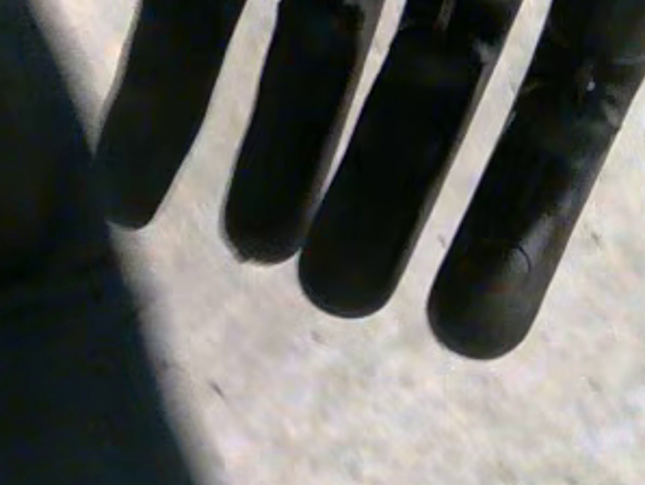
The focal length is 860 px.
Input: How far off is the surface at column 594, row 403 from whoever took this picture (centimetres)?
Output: 54.0
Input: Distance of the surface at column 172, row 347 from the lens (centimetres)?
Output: 59.2
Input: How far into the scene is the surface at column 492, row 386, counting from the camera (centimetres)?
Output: 55.2
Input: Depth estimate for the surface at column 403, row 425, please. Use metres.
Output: 0.557
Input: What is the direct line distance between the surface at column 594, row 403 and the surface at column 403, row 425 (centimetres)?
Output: 11.7
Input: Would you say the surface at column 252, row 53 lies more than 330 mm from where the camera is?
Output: yes
